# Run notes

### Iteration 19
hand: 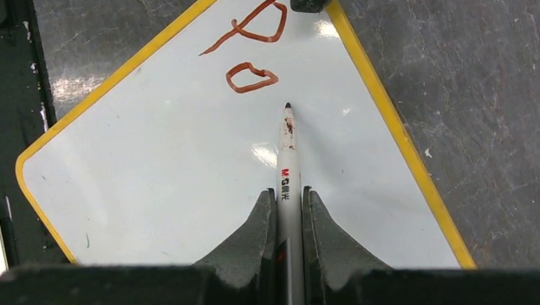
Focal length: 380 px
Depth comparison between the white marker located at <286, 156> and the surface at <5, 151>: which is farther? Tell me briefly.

The surface at <5, 151>, I'd say.

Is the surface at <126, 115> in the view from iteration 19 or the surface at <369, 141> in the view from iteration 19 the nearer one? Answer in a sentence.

The surface at <369, 141> in the view from iteration 19 is the nearer one.


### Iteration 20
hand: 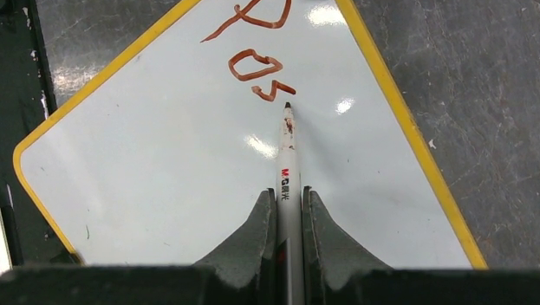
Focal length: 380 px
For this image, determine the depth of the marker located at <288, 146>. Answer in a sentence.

It's about 162 mm away.

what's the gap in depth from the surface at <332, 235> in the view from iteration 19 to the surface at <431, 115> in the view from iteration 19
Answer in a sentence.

The gap is 302 mm.

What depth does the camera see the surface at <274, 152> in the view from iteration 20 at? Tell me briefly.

200 mm, roughly.


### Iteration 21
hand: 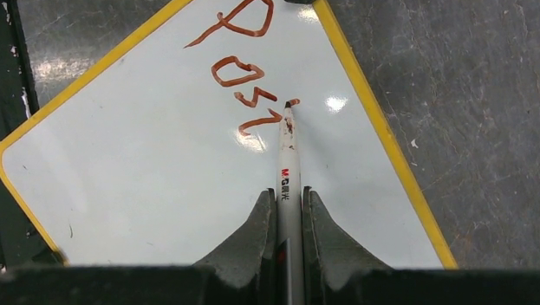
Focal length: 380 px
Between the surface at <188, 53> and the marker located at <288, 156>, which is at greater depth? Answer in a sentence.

The surface at <188, 53>, it's more distant.

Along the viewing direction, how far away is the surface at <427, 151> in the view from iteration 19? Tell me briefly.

About 396 mm from the camera.


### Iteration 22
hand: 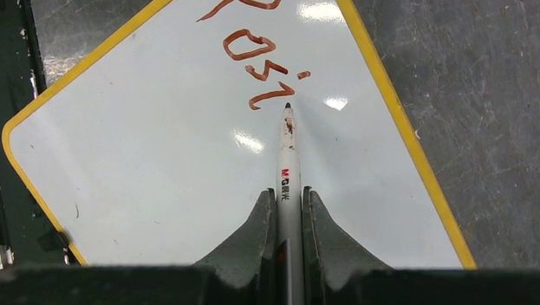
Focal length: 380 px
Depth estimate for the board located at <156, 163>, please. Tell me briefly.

About 245 mm.

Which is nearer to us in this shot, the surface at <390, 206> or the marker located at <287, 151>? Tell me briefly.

The marker located at <287, 151>, by the look of it.

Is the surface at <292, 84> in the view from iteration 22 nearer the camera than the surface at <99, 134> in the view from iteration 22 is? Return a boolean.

true

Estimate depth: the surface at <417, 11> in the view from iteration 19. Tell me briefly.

Roughly 396 mm from the viewpoint.


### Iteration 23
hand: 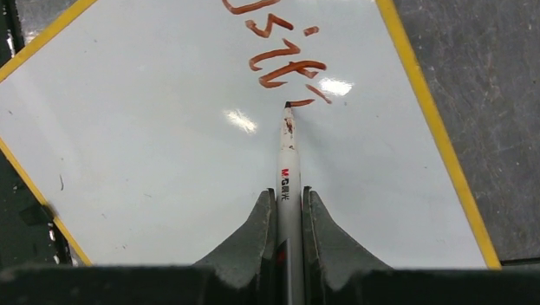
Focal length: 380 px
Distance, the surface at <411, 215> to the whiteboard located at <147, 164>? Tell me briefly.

Roughly 157 mm.

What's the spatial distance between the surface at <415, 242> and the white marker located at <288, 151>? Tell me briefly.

Around 88 mm.

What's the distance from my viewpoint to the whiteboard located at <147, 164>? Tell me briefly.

Estimated at 237 mm.

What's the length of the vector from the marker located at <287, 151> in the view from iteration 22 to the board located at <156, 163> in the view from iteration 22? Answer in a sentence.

That's roughly 119 mm.


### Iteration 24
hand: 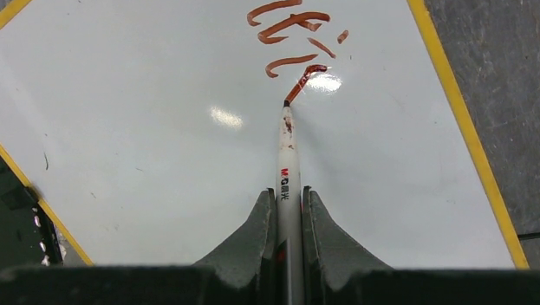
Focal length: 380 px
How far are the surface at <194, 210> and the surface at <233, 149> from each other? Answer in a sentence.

It's about 54 mm.

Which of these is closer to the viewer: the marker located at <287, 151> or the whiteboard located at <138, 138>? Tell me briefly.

The marker, it seems.

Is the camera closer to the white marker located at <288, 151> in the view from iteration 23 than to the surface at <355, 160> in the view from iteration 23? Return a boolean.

true

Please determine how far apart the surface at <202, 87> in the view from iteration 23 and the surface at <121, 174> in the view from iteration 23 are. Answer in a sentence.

The distance is about 91 mm.

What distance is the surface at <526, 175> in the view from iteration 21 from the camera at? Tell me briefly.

Looks like 435 mm.

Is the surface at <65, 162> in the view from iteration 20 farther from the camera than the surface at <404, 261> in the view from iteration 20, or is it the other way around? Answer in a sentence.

My answer is the surface at <65, 162> in the view from iteration 20.

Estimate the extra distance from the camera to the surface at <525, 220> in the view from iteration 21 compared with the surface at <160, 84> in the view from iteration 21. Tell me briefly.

Estimated 230 mm.

